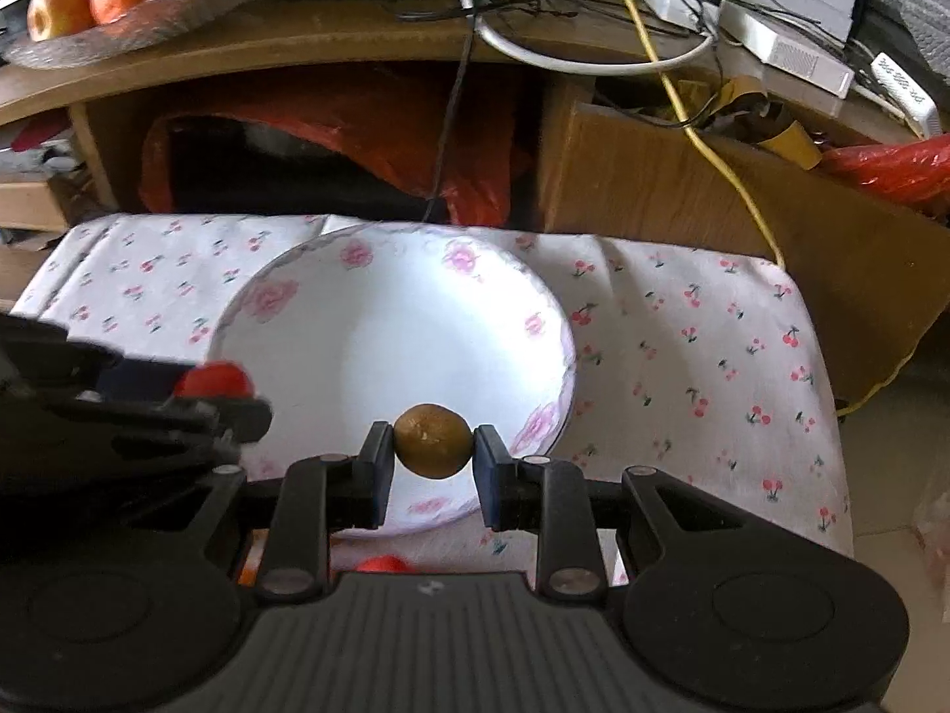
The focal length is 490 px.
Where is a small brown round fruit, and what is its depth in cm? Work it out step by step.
Location: (431, 440)
Endpoints: (432, 404), (435, 479)
Size in pixels = √((435 − 432)² + (479 − 404)²) = 75 px
True size ≈ 2.1 cm
Distance from the camera = focal length × true size / size in pixels = 490 × 2.1 / 75 = 13.7 cm
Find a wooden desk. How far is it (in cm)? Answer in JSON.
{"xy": [320, 44], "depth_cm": 26.6}
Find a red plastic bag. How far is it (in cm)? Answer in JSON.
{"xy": [360, 142], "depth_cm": 37.0}
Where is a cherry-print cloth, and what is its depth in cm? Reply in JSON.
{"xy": [701, 339], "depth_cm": 26.2}
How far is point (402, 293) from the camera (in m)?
0.28
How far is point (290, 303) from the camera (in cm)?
26.6
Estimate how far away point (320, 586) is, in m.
0.06
